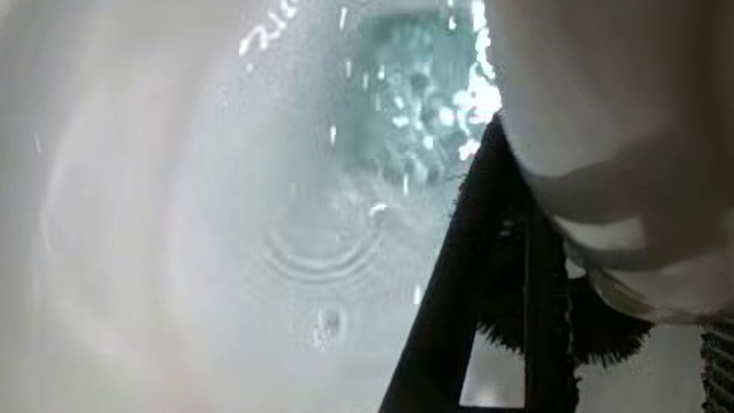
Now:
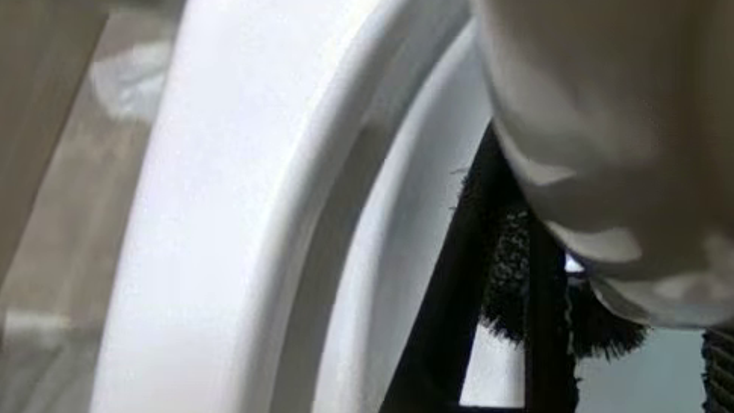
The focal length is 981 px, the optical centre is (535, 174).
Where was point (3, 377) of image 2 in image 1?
out of view
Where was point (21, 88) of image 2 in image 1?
out of view
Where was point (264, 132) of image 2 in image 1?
out of view
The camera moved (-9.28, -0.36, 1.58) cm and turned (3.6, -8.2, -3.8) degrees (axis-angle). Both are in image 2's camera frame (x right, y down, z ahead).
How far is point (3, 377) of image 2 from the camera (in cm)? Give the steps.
Match in image 1: out of view, so can't triangulate
Depth by eye ≈ 57.8 cm
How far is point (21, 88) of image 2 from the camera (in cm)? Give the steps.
Match in image 1: out of view, so can't triangulate
Depth by eye ≈ 67.1 cm
